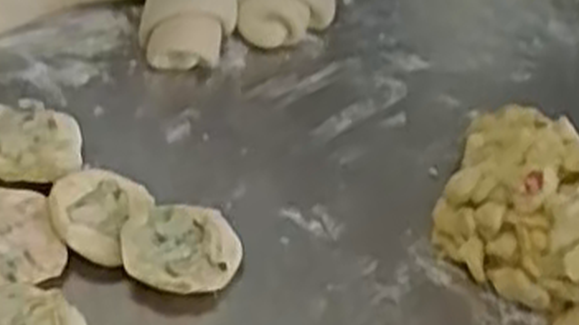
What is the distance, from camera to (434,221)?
545mm

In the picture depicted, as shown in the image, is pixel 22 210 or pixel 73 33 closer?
pixel 22 210

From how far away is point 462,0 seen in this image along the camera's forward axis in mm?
695

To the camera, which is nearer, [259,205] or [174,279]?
[174,279]

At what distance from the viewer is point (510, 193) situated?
519mm

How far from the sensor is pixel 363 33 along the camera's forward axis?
661 millimetres

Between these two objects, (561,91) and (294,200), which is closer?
(294,200)

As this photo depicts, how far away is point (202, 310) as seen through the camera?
0.51m

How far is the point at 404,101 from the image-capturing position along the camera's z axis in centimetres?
62.7

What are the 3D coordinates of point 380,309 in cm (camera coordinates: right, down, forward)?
(4.6, 7.4, 52.3)

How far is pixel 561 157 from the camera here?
0.53 m

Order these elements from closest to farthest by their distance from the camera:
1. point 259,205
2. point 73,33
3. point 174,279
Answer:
point 174,279 < point 259,205 < point 73,33

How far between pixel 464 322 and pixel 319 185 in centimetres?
11.0

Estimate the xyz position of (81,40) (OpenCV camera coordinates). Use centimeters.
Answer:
(-12.9, -7.6, 63.8)

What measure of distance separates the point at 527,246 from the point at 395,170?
0.10 meters

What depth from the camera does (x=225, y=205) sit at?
1.825ft

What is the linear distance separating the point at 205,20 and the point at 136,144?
0.09m

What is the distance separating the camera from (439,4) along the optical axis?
0.69m

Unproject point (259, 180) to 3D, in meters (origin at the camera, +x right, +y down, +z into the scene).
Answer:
(-0.016, 0.010, 0.571)

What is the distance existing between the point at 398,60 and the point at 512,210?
15.9cm

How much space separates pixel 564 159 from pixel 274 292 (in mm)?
163

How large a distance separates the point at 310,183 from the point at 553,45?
0.21 meters

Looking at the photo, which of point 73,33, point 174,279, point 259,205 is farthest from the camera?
point 73,33
